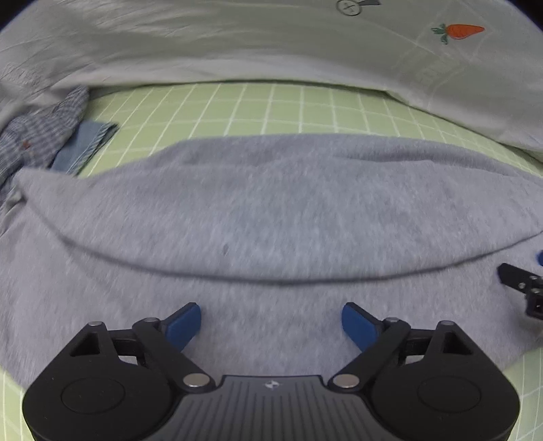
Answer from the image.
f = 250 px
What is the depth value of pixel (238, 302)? The z-distance from the camera to pixel (238, 302) is 149 millimetres.
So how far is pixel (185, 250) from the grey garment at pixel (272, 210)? Straight-line distance, pixel (185, 250) to the grey garment at pixel (272, 210): 66 millimetres.
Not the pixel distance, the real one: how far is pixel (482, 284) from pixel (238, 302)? Going straight from pixel (482, 284) to pixel (238, 302) covers 193 millimetres.
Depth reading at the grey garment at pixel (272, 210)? The grey garment at pixel (272, 210) appears at a camera distance of 178 millimetres.
